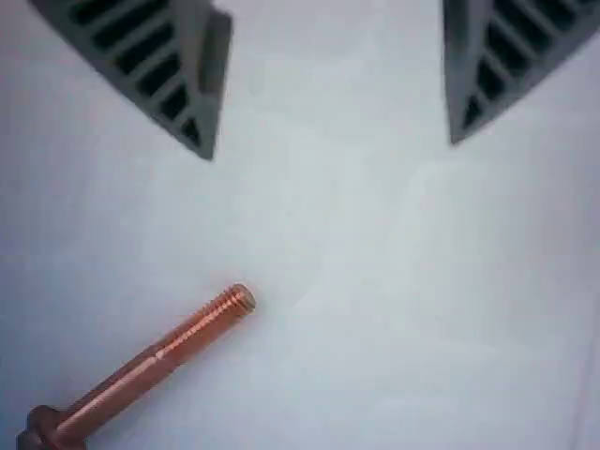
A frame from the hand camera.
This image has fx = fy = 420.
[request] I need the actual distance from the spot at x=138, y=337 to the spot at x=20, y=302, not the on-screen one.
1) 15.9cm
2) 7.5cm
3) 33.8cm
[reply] 2)
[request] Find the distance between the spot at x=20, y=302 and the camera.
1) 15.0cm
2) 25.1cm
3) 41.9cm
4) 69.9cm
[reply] 2)
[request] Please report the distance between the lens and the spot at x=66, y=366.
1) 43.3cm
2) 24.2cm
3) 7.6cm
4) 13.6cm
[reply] 2)
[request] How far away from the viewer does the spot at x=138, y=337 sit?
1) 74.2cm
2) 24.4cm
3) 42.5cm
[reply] 2)
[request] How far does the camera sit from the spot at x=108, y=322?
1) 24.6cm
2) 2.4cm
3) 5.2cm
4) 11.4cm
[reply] 1)
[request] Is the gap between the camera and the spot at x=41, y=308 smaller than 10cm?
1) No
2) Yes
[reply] 1)
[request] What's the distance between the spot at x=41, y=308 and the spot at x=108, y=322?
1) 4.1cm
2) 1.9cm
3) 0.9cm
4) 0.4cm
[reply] 1)
